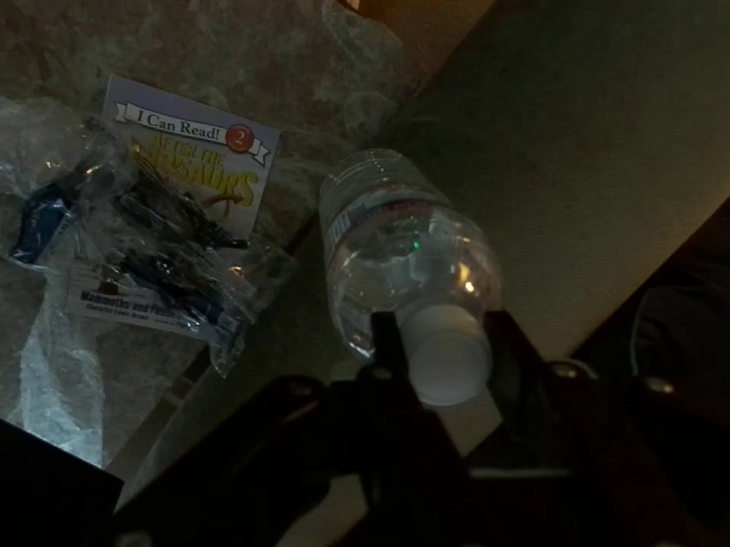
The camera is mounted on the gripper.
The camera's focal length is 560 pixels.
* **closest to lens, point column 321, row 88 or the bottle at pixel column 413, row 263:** bottle at pixel column 413, row 263
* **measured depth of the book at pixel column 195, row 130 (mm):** 511
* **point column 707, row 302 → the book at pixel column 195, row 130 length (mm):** 501
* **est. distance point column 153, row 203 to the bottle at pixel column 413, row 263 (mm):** 380
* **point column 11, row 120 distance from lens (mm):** 464
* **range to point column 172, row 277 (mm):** 504
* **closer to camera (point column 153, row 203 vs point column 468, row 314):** point column 468, row 314
